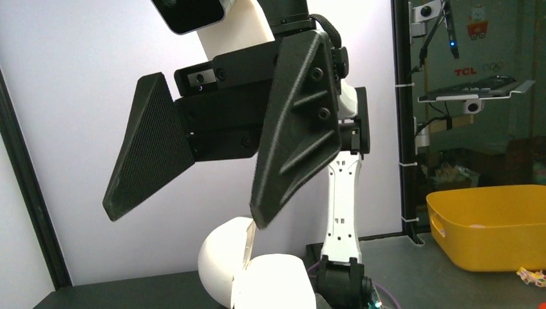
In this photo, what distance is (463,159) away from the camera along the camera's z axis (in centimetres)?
256.7

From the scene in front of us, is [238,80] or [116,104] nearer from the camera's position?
[238,80]

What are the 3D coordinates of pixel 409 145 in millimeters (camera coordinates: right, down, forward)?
(347, -29, 721)

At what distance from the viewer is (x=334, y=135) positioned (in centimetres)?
15.2

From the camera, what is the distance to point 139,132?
15.7 cm

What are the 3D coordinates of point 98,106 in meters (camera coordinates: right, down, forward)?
(-0.448, -0.127, 0.706)

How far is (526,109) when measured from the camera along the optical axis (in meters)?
2.412

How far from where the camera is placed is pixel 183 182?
749 millimetres

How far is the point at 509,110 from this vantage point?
242.6cm

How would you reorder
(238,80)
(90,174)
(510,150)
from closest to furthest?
(238,80) < (90,174) < (510,150)

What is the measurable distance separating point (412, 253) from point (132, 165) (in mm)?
729

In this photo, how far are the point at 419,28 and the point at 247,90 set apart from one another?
25.67 inches

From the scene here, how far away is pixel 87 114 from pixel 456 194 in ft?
3.208

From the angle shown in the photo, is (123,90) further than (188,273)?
No

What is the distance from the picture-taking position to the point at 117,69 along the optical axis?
686 millimetres

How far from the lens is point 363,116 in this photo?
19.93 inches

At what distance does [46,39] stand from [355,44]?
29.53 inches

